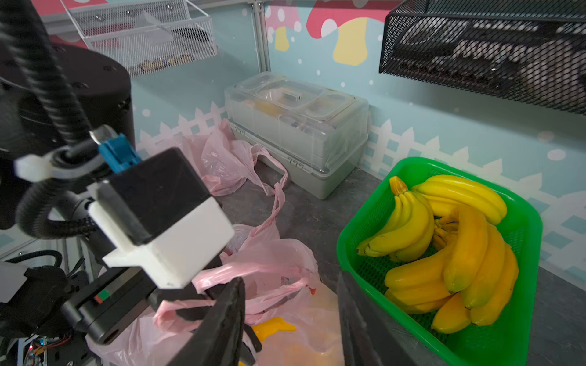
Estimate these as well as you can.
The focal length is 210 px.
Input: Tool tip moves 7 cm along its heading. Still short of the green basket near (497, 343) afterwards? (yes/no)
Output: yes
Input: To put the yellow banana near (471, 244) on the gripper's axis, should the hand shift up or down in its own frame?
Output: down
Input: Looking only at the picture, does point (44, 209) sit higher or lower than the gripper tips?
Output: higher
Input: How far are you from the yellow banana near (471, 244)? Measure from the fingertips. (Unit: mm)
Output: approx. 369 mm
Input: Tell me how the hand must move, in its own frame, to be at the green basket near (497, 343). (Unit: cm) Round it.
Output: right: 30 cm, then down: 24 cm, then forward: 10 cm
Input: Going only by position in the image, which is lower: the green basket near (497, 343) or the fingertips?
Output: the green basket near (497, 343)
